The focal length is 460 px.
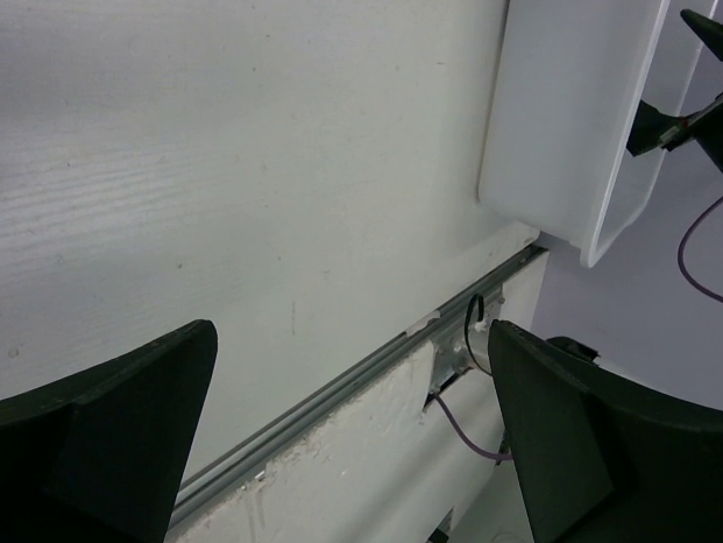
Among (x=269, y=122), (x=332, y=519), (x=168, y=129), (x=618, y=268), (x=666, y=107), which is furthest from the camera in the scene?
(x=618, y=268)

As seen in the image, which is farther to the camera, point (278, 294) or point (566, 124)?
point (566, 124)

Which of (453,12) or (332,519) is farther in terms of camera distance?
(332,519)

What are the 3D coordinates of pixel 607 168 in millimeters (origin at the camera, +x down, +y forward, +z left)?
(-91, 397, -217)

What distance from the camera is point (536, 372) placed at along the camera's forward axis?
108 mm

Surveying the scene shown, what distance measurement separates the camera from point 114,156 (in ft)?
0.69

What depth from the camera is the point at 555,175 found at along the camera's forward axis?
44.4cm

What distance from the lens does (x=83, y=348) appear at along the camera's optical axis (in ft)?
0.75

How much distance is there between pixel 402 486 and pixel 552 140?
1.653 feet

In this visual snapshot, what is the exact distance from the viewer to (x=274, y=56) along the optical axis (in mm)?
260

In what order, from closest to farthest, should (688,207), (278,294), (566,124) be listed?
(278,294), (566,124), (688,207)

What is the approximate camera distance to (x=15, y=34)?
0.17m

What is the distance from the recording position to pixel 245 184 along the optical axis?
0.27m

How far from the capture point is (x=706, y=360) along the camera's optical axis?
732mm

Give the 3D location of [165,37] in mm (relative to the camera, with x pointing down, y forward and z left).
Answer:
(-108, 212, 91)

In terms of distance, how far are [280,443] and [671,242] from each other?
680mm

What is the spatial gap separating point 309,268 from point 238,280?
65mm

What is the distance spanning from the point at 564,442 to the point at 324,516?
46.4cm

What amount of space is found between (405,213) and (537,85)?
0.18 m

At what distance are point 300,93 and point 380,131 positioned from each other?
8.9 cm

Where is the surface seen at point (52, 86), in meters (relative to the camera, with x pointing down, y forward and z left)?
(-0.075, 0.185, 0.125)

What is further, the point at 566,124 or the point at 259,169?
the point at 566,124

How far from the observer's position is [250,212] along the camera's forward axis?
11.21 inches
